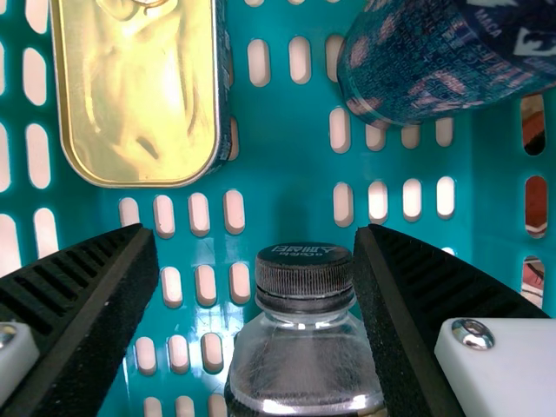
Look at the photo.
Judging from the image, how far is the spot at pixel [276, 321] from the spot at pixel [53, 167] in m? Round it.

About 0.11 m apart.

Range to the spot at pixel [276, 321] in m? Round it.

I'd say 0.13 m.

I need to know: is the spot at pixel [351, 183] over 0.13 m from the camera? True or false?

true

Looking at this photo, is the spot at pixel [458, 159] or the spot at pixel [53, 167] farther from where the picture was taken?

The spot at pixel [458, 159], it's more distant.

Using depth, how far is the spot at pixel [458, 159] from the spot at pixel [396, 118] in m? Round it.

I'd say 0.06 m.

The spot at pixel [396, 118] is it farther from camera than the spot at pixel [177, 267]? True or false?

false

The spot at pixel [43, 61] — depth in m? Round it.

The camera is 0.14 m from the spot at pixel [43, 61].

